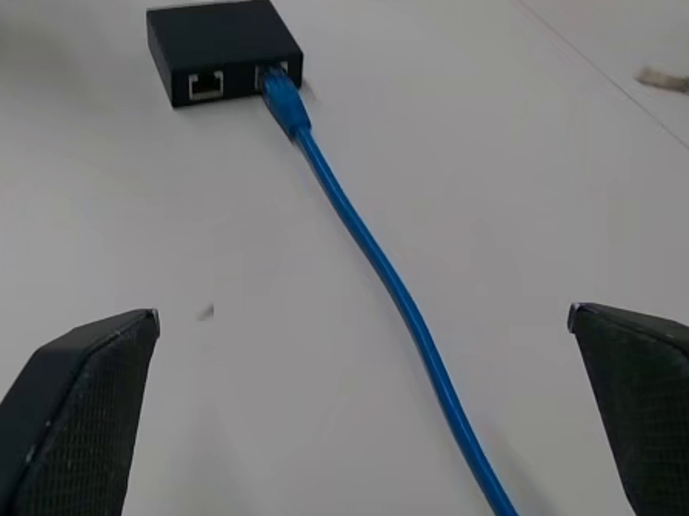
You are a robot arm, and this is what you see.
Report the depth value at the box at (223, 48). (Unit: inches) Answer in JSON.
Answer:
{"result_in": 9.5}
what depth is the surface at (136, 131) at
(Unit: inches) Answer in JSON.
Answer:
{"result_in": 9.1}
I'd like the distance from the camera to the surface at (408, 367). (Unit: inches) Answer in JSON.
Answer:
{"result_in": 7.2}
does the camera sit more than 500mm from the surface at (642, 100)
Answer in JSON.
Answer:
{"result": false}
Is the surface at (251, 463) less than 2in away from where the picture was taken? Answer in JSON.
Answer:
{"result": false}
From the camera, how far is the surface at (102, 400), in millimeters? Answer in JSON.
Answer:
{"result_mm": 74}
